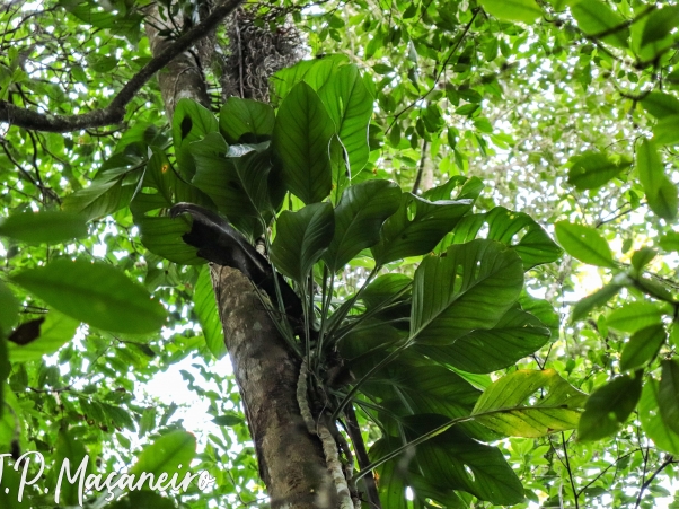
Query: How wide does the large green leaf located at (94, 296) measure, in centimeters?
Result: 5.1 cm, roughly.
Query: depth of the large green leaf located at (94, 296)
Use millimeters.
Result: The camera is 722 mm from the large green leaf located at (94, 296).
